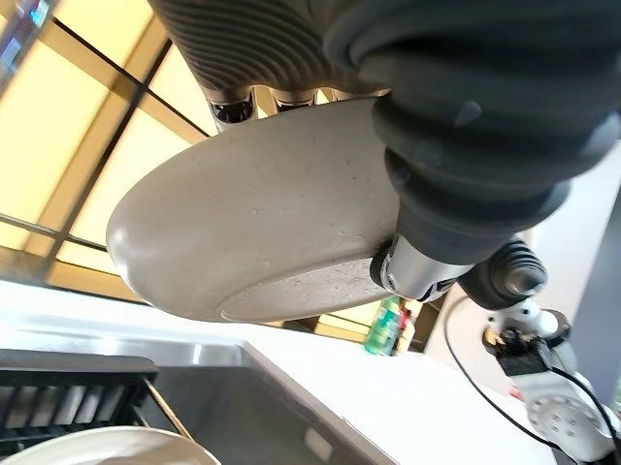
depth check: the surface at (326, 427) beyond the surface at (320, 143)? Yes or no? yes
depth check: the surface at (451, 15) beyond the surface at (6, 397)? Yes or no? no
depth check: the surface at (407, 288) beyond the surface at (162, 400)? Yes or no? no
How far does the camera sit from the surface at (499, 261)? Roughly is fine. It's about 253 millimetres away.
